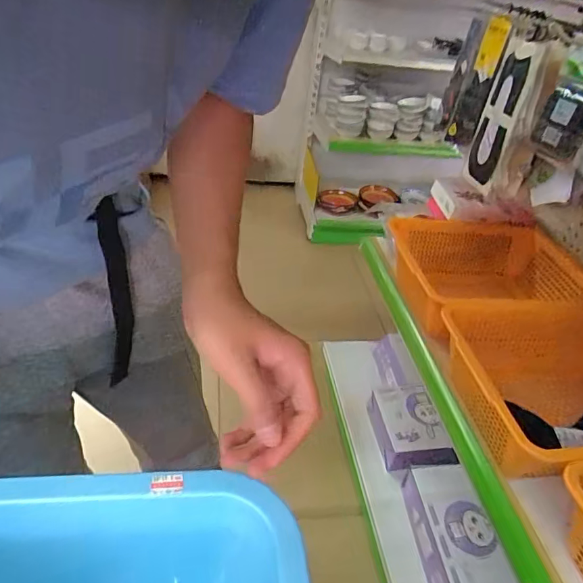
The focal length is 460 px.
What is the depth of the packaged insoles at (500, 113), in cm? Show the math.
Edge pixels: (527, 40), (477, 187)
Actual size ≈ 24.7 cm
Apparent size = sqrt((527 - 477)^2 + (187 - 40)^2) = 155 px
Depth = focal length * actual size / apparent size = 460 * 24.7 / 155 = 73.3 cm
